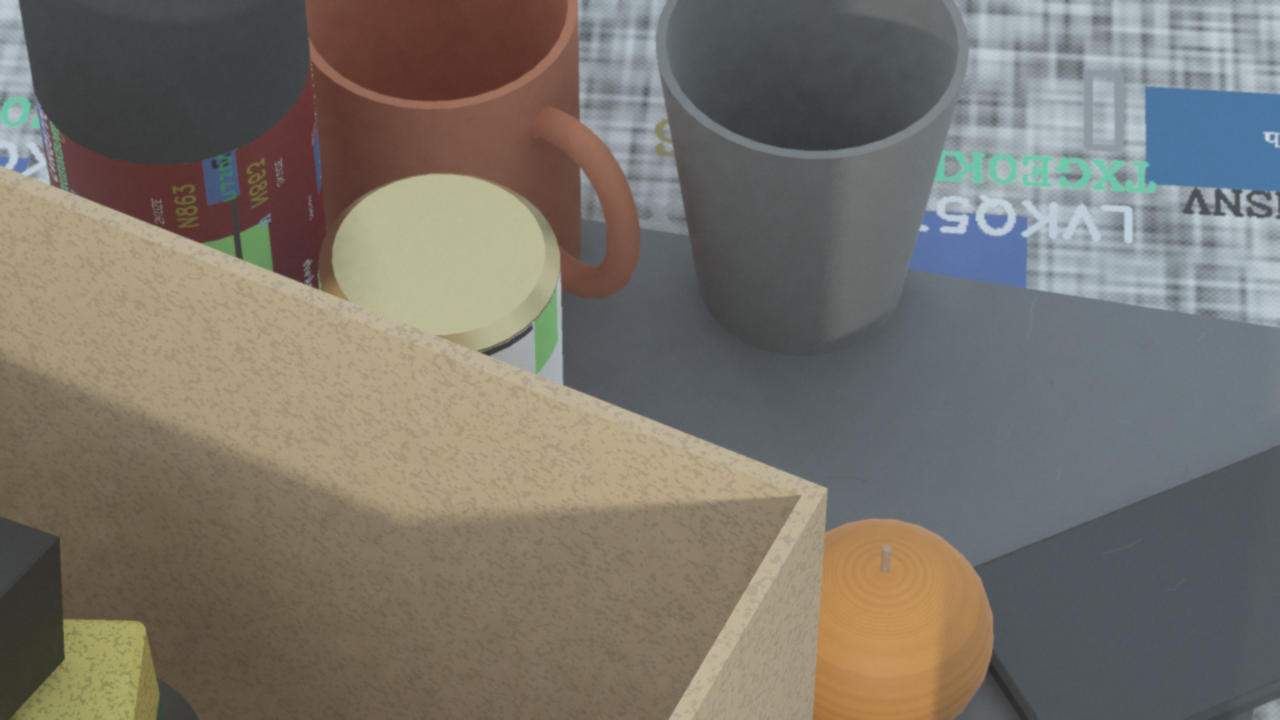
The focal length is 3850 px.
The camera's distance to the spot at [609, 164] comes out to 44 inches.
The camera sees the spot at [550, 93] at a depth of 44 inches.
Measured in 3D, the distance from the cup at [799, 212] to the spot at [609, 164] is 2 inches.
The real-world distance between the spot at [854, 130] and the spot at [599, 361] is approximately 4 inches.
The 3D distance between the spot at [633, 679] and the spot at [989, 651] comes to 6 inches.
distance from the spot at [832, 257] to the spot at [550, 93] is roughly 4 inches
From where the picture was taken, the cup at [799, 212] is about 44 inches away.
